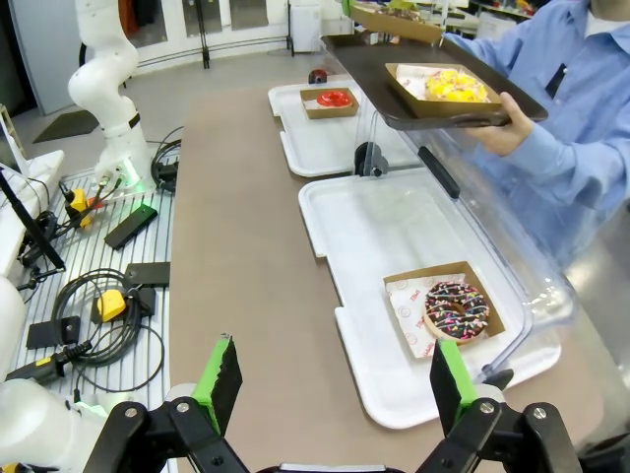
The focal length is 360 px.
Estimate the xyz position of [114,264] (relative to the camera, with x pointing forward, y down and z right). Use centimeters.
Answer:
(75.7, 4.8, -47.7)

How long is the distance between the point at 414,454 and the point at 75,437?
1.420 ft

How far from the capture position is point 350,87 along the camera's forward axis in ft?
3.251

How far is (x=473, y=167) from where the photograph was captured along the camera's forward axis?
1.460 feet

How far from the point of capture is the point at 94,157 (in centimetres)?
234.9

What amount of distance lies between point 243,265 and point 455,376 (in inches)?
19.14

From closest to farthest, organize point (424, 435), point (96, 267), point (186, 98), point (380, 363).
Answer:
point (424, 435) < point (380, 363) < point (96, 267) < point (186, 98)

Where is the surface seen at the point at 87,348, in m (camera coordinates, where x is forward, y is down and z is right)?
(0.579, 0.203, -0.447)

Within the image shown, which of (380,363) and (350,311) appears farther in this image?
(350,311)

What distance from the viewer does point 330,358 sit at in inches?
17.94

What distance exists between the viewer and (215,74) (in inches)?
127.50

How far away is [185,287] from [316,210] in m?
0.263

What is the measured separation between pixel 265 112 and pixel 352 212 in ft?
1.516

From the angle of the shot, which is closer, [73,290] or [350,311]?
[350,311]

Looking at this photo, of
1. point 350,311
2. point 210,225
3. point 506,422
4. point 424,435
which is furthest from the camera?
point 210,225

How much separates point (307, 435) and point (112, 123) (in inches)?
33.90

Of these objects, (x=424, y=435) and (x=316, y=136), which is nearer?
(x=424, y=435)

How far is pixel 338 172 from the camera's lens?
700mm

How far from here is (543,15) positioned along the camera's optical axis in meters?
0.518

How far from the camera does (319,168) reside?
0.699 m

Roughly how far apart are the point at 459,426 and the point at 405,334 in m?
0.391

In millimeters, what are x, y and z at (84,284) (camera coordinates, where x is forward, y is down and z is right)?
(705, 92, -536)

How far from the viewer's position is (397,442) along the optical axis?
1.227ft
